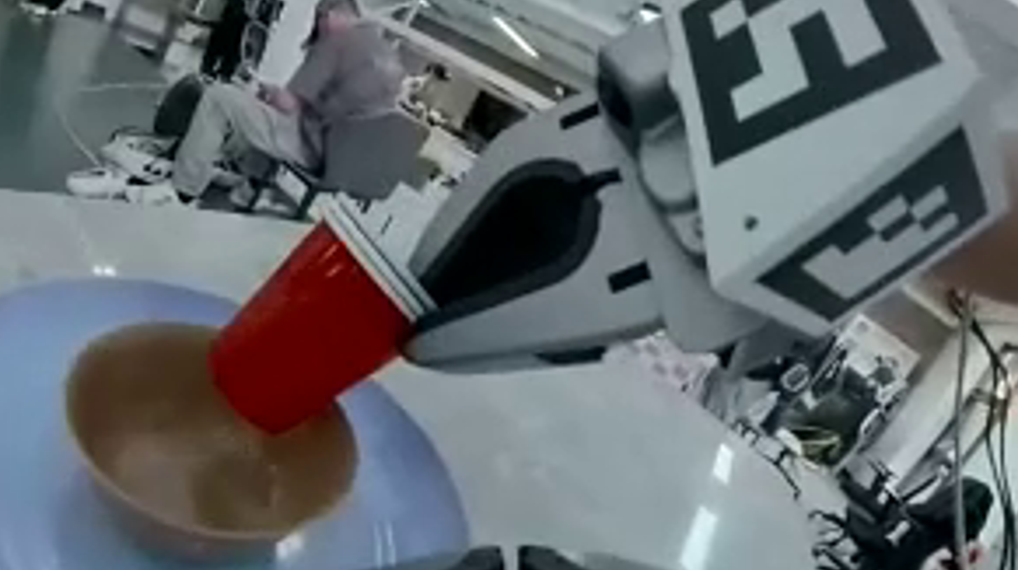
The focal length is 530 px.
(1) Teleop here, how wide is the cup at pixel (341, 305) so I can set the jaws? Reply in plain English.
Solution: About 54 millimetres across.
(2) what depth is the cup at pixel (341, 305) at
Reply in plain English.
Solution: It's roughly 186 millimetres from the lens.
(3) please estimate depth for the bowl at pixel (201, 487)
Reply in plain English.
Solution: The camera is 207 millimetres from the bowl at pixel (201, 487).
